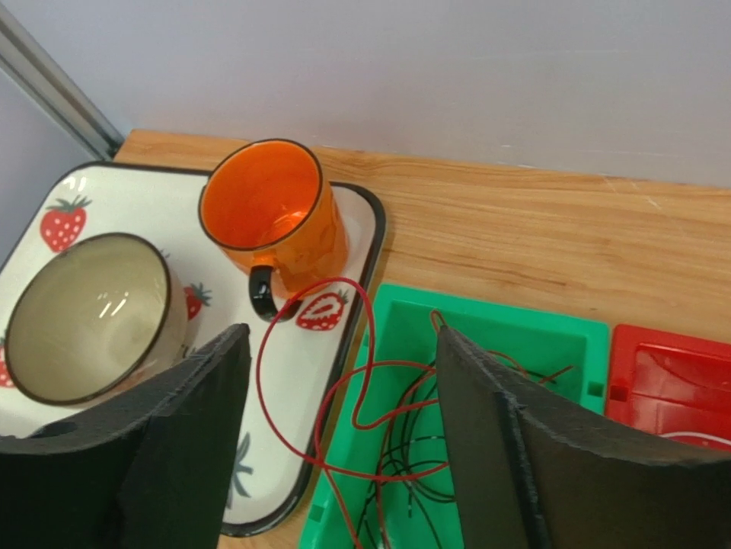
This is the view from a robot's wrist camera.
Query: How far from the camera would you say the red bin at 720,377 is? [cm] A rough figure will do. Leave out the unit.
Result: 24
Query: I need to know: is the surface at 429,97 nearer the camera than the green bin at 549,350 is? True or false?
Result: false
Query: Length of the straight line joining the red bin at 720,377 and the surface at 84,163? [cm] A rough figure will do. Leave out the unit.
Result: 54
Query: Say the depth of the surface at 218,435. [cm] A rough figure will do. Leave out the unit.
Result: 11
